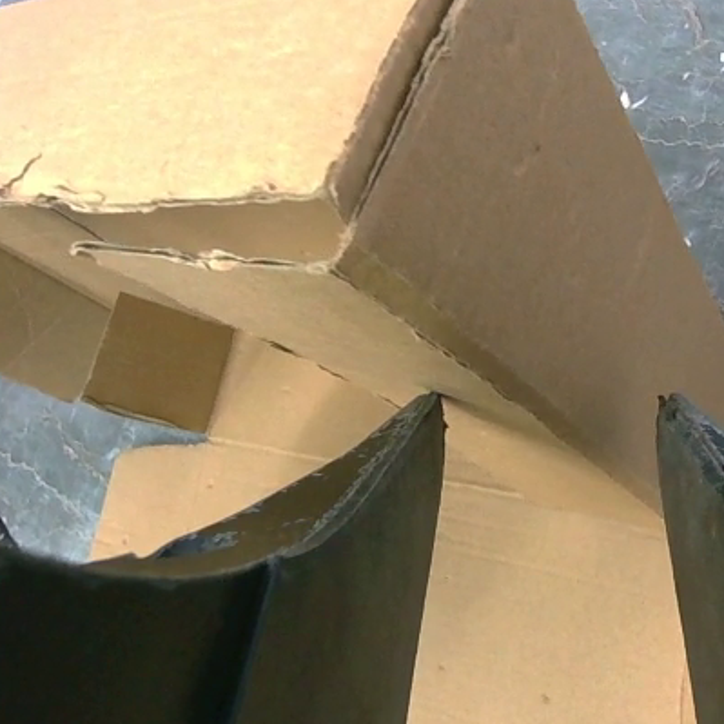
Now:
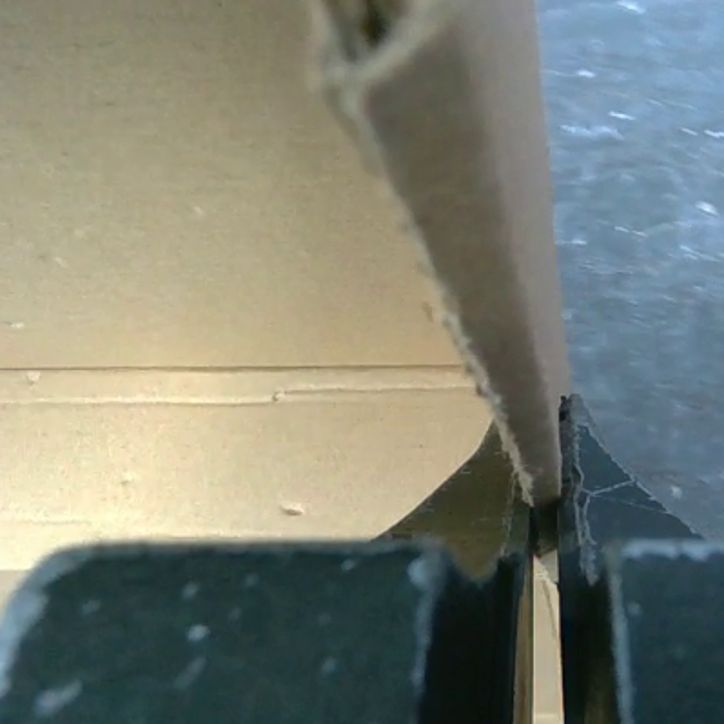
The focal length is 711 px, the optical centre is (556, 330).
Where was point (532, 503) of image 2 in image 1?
on the gripper
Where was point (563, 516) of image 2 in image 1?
on the gripper
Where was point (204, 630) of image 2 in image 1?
on the gripper
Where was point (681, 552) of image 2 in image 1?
on the gripper
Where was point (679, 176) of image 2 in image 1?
out of view
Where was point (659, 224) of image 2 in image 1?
out of view
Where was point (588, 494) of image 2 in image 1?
on the gripper
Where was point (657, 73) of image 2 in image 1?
out of view
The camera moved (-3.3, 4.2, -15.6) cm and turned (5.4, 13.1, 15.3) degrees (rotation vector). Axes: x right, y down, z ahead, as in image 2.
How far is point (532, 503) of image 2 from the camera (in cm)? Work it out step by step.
In image 1: it moves with the camera, so can't triangulate
Depth ≈ 9.0 cm
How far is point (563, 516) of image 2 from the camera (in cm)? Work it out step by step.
In image 1: it moves with the camera, so can't triangulate
Depth ≈ 8.6 cm
